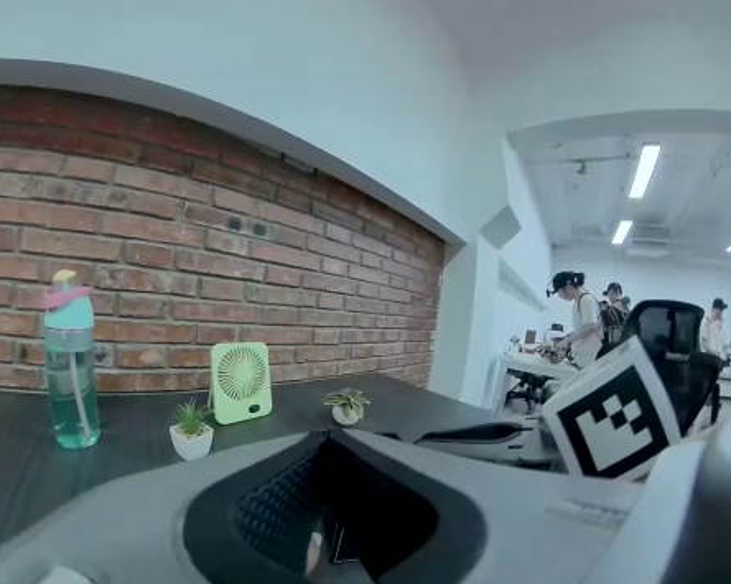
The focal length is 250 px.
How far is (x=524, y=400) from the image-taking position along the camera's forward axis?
3.08 m

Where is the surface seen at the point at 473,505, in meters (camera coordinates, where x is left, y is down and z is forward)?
(-0.031, 0.056, 0.051)

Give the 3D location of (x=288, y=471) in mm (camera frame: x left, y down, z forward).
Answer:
(26, 64, 73)

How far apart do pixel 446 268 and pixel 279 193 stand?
1022 mm

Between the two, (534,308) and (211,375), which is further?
(534,308)

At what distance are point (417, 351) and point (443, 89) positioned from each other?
1.46 metres

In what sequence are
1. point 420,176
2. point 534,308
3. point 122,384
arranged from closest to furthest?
point 122,384
point 420,176
point 534,308

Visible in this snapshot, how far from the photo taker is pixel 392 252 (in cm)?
107.7

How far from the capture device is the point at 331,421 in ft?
1.70

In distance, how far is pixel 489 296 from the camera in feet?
4.73

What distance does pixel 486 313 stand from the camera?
141.7 centimetres

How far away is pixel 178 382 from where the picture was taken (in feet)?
1.59

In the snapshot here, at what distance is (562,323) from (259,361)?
241.74 inches

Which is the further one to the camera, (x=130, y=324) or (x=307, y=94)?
(x=307, y=94)

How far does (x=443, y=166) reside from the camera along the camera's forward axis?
1.13 meters

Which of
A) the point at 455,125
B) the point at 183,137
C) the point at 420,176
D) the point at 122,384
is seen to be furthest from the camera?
the point at 455,125

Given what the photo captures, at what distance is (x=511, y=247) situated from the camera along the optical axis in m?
2.04

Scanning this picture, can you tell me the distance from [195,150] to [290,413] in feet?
2.29

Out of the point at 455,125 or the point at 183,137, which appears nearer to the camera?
the point at 183,137

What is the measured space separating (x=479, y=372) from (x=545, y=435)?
4.707ft

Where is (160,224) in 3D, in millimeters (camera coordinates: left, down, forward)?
(466, -167, 454)

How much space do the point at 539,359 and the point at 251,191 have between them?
2.34 meters

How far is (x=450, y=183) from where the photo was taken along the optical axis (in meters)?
1.17
